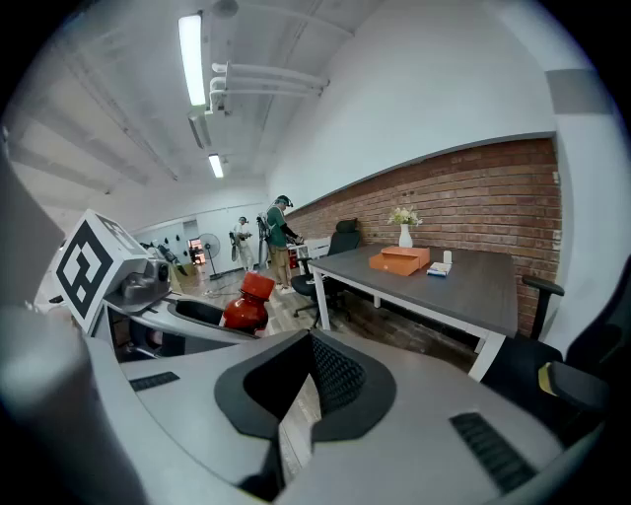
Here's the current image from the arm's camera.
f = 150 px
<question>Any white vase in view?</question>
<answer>yes</answer>
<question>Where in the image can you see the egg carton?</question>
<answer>I can't find the egg carton in this picture.</answer>
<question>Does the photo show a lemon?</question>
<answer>no</answer>
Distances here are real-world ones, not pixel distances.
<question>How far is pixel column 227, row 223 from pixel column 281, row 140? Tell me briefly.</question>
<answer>I'd say 256 cm.</answer>
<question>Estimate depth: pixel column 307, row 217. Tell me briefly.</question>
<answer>It's 261 cm away.</answer>
